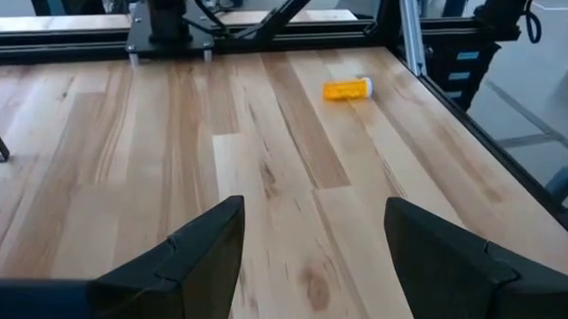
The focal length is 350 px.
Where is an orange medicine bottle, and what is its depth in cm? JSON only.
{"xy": [355, 88], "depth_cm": 46.2}
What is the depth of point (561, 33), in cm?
299.2
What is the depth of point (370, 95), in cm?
48.0
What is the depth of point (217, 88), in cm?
46.8
